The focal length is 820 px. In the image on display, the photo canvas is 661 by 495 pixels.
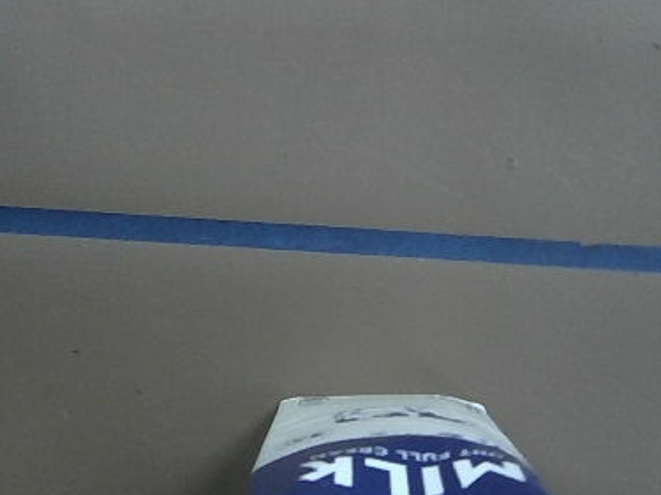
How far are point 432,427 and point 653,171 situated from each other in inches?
6.03

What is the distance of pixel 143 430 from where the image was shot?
1.009 feet

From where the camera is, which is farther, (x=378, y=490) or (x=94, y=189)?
(x=94, y=189)

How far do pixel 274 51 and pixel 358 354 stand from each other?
0.119m

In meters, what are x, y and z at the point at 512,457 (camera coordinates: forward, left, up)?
(0.192, -0.042, -0.048)

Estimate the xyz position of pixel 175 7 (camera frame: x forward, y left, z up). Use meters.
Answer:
(0.310, 0.060, 0.092)

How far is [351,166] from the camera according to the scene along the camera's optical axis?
0.308 metres

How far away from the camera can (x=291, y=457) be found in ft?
0.657

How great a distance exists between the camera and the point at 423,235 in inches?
12.08

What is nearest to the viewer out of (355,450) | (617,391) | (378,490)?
(378,490)

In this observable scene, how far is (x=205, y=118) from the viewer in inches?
12.17

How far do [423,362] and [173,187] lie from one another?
11.4 centimetres

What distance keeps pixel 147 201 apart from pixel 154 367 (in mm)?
61

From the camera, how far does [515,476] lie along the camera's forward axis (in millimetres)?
169

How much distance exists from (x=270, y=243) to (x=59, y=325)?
0.274ft

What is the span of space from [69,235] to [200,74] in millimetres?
78

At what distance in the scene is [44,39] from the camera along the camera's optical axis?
31.1 centimetres

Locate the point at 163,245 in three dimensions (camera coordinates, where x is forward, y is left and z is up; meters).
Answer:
(0.309, 0.063, 0.001)

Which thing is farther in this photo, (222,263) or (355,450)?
(222,263)

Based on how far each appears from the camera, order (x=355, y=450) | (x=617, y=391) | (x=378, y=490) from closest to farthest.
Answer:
(x=378, y=490)
(x=355, y=450)
(x=617, y=391)

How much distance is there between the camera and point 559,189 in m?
0.306

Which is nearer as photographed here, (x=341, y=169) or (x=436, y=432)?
(x=436, y=432)

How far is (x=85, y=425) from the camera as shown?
308mm
